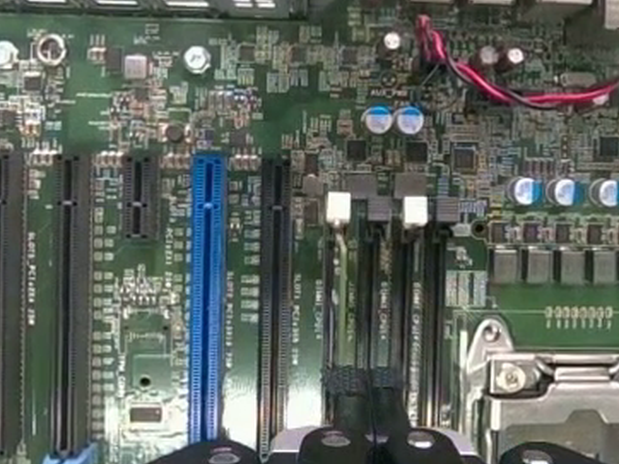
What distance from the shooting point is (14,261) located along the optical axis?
0.208m

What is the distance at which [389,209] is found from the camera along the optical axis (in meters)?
0.190

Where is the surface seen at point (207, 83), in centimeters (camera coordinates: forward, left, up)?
(20.6, 3.1, 4.6)

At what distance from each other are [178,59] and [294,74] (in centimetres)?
3.6

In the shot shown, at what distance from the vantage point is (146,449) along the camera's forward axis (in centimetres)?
21.7

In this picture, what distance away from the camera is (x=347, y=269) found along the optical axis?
8.26 inches

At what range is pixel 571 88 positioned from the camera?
20.5 centimetres

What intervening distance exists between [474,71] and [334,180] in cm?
5.4

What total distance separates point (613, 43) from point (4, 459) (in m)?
0.227

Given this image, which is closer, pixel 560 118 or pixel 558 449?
pixel 558 449

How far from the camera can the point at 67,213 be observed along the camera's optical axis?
0.204 m

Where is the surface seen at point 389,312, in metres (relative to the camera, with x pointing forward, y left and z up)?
(0.211, -0.025, -0.025)

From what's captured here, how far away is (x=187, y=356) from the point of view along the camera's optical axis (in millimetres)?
213

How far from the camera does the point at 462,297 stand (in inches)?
8.34

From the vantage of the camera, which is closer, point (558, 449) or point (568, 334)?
point (558, 449)

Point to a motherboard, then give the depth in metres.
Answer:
(132, 322), 0.213 metres

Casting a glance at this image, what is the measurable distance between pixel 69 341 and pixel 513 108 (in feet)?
0.505
